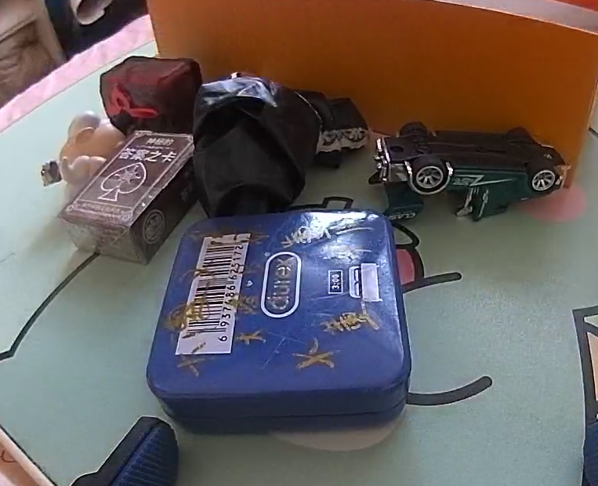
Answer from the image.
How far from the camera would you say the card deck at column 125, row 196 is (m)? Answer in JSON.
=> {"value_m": 0.170}
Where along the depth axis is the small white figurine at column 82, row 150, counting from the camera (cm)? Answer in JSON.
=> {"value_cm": 20.1}
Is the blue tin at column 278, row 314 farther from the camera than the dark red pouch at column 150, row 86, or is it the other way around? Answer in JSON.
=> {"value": "dark red pouch"}
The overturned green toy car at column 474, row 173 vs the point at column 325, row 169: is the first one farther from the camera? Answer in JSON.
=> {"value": false}
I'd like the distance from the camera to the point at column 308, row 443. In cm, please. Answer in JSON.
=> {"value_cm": 11.5}
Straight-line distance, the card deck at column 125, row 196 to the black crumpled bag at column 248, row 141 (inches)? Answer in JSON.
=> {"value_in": 2.0}
